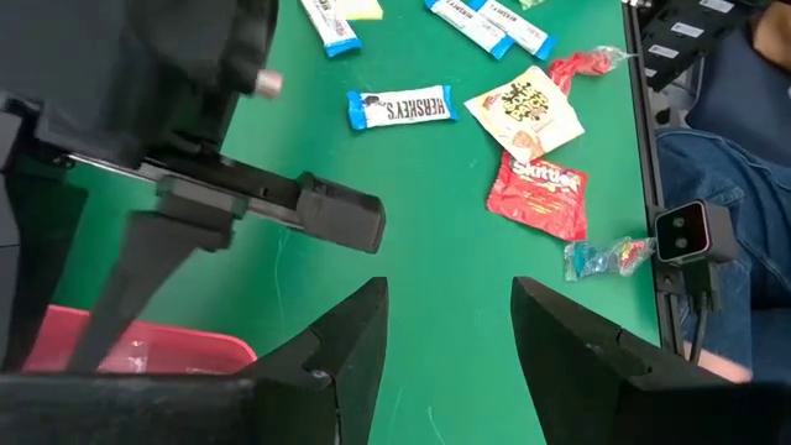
[INFO] the red pack @ (537, 195) width (centimeters): 8
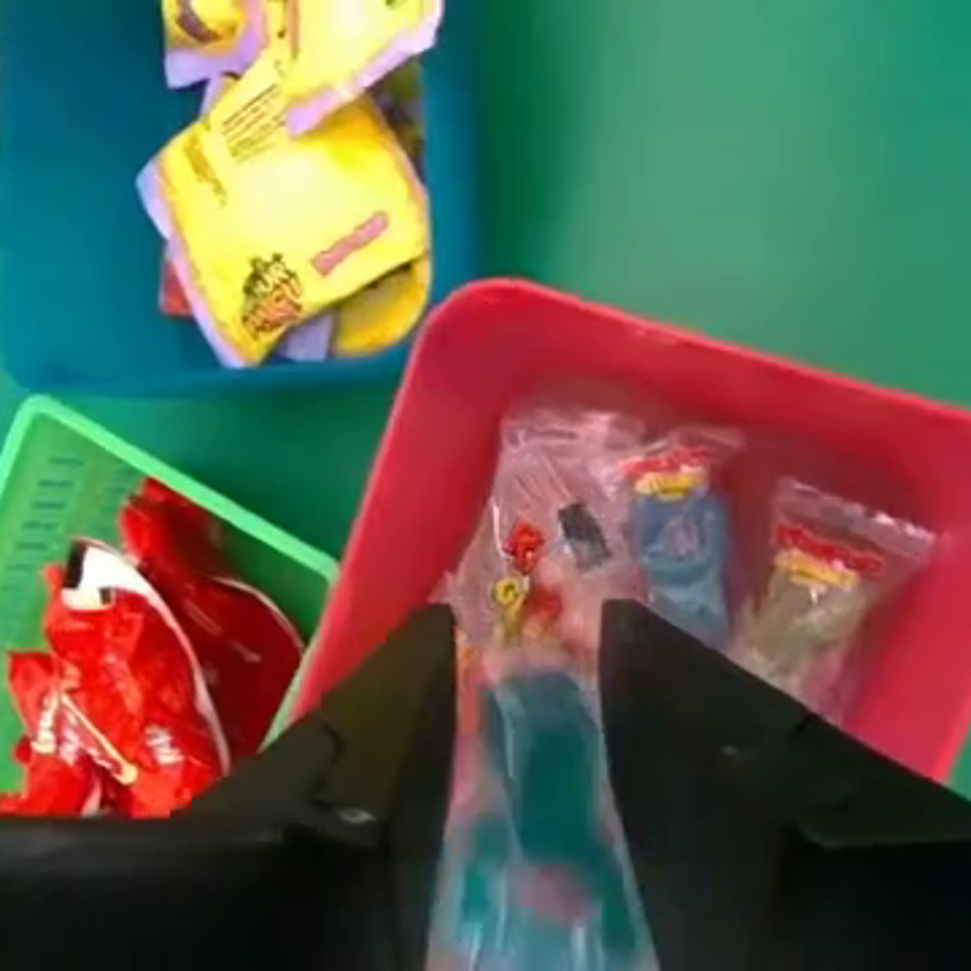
[INFO] the yellow pack @ (289, 217) width (centimeters): 8
